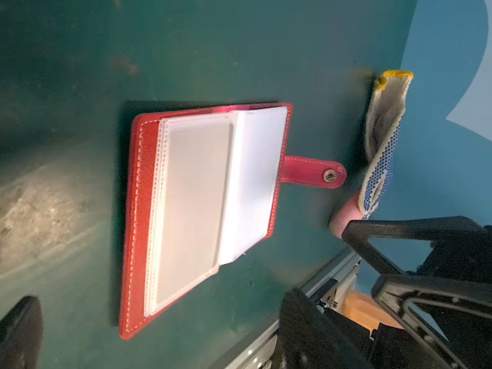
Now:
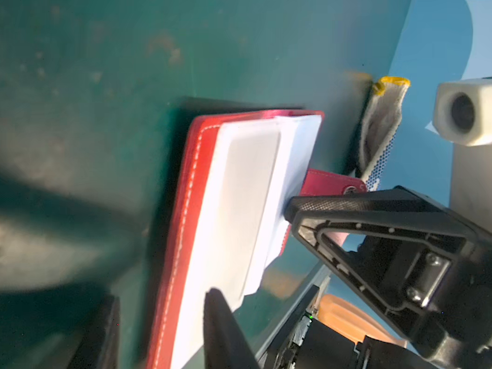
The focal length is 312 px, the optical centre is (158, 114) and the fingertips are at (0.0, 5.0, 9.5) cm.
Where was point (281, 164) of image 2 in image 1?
[240, 151]
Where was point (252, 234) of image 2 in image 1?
[215, 214]
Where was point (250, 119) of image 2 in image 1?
[198, 114]
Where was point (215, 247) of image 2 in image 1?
[174, 224]
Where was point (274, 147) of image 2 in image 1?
[227, 137]
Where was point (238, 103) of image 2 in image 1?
[202, 101]
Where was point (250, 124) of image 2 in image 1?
[195, 118]
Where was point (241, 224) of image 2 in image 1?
[199, 205]
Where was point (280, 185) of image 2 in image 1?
[243, 170]
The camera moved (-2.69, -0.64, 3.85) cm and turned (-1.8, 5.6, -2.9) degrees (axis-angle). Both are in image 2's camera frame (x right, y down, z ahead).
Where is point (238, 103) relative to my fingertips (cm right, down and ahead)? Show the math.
Same point in image 1: (202, 101)
Lens distortion: small
Without the rotation = (202, 101) rotated by (1.8, -5.6, 2.9) degrees = (172, 93)
Disparity in x = 172 - 238 = -66 px
Pixels from centre = 172 - 158 = 14 px
Depth = (focal length * move right - pixels from centre * move ahead) / disparity = (312 * (-2.69) - 14 * 3.85) / (-66) = (-839.28 - 53.9) / (-66) = -893.18 / (-66) = 13.5 cm
Right of the camera = (x - centre x) * depth / focal length = (238 - 158) * 13.5 / 312 = 3.5 cm
Down from the camera = (y - centre y) * depth / focal length = (103 - 114) * 13.5 / 312 = -0.5 cm
Offset = (right, down, depth) - fingertips = (3.5, -0.5, 13.5) - (0.0, 5.0, 9.5) = (3.5, -5.5, 4.0) cm
Between the fingers? no
